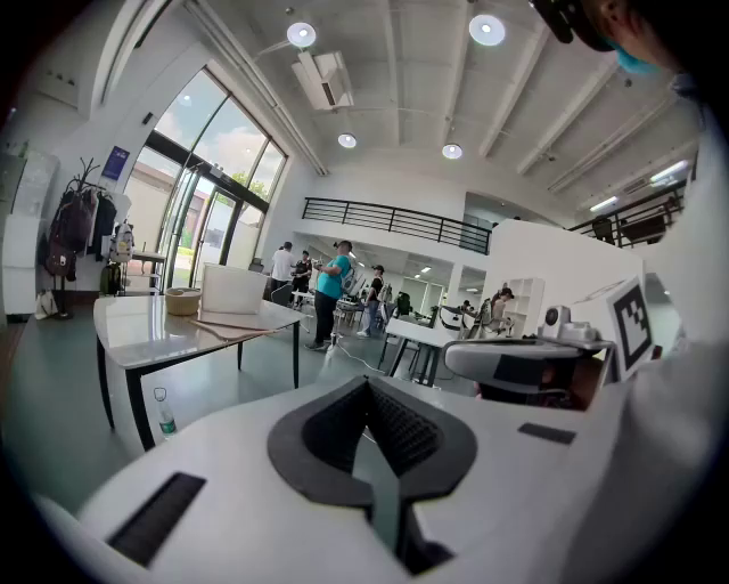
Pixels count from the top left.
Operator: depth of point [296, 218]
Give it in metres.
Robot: Estimated at 5.39 m.
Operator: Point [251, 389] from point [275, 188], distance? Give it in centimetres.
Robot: ~528 cm
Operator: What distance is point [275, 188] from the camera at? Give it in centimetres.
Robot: Around 437 cm.
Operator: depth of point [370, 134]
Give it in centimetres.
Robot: Close to 449 cm.
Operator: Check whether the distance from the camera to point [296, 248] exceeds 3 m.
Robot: yes
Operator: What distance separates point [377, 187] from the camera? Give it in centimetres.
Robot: The camera is 511 cm from point [377, 187].
